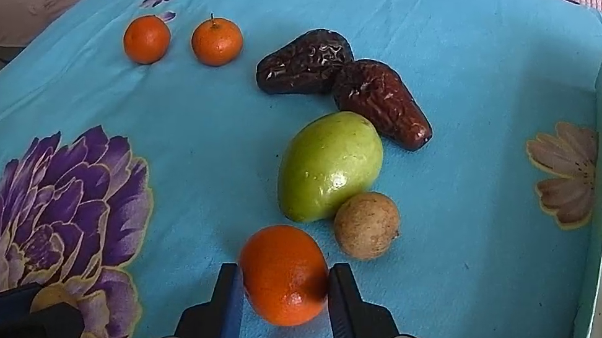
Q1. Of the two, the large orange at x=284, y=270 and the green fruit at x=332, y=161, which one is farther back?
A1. the green fruit

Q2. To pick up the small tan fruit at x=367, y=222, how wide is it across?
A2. approximately 2.4 cm

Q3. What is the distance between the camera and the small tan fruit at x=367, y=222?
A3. approximately 13.2 cm

